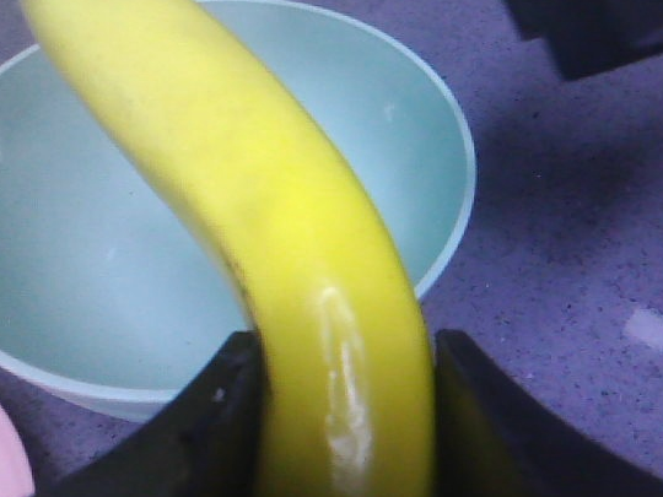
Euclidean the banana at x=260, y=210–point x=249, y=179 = 0.007 m.
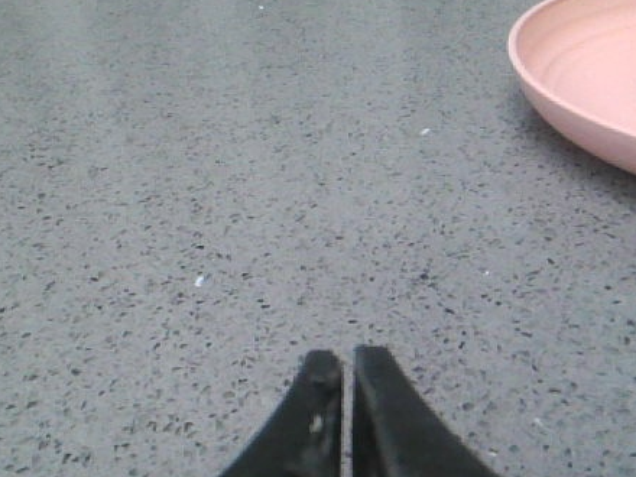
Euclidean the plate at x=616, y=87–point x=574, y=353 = 0.163 m.
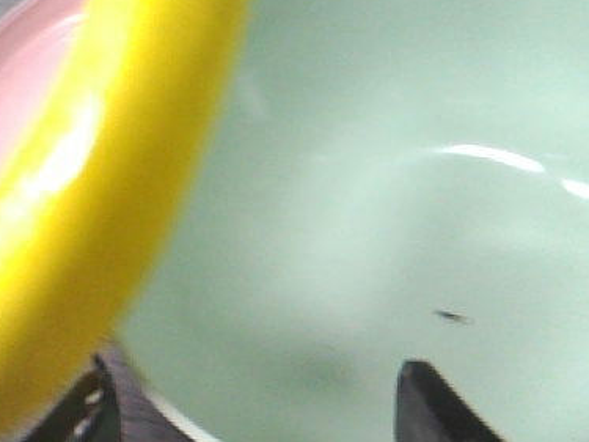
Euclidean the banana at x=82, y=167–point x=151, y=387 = 0.080 m.
